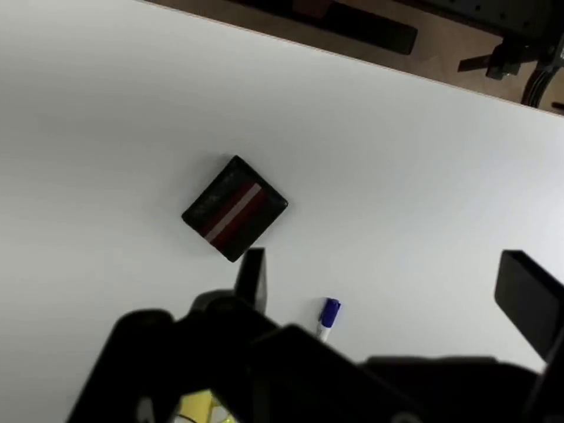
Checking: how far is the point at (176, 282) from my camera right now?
58.5 centimeters.
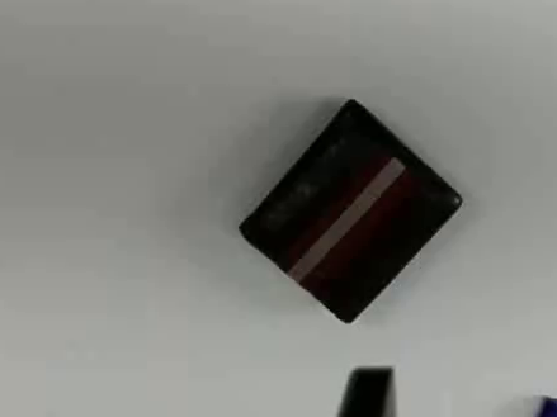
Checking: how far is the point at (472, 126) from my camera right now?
55.1 centimeters.
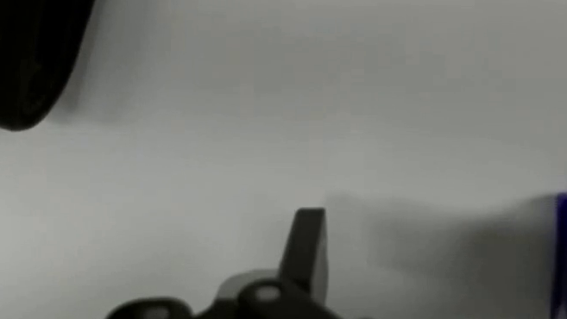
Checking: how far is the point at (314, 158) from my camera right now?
17.3 centimeters.
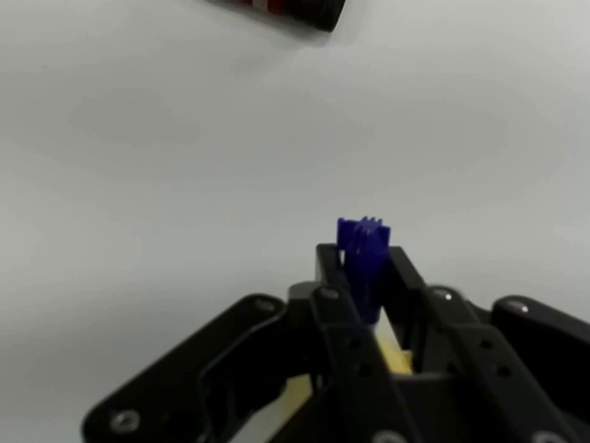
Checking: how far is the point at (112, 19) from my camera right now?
27.9 centimeters.
